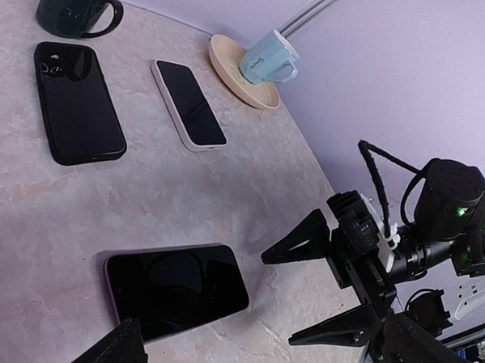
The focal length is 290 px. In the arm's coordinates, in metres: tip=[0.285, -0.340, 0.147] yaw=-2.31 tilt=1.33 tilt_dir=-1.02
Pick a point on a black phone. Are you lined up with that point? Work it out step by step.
Black phone: at (83, 129)
Where the gripper would land, going straight down: (119, 358)
Offset right in the picture ≈ -0.096 m
Offset up in the picture ≈ 0.166 m
Picture right, in the arm's axes = (cos(yaw), sin(yaw)) = (cos(-2.31), sin(-2.31)) = (-0.674, -0.739)
Picture up, in the arm's axes = (-sin(yaw), cos(yaw)) = (0.739, -0.674)
Move = offset right × picture right + offset up × picture up = -0.096 × (-0.674, -0.739) + 0.166 × (0.739, -0.674) = (0.187, -0.041) m
New position = tip + move = (0.285, -0.340) + (0.187, -0.041) = (0.472, -0.381) m
Distance to move = √(0.187² + (-0.041)²) = 0.191 m
Lined up (within 0.02 m)? 0.191 ≥ 0.02, so no
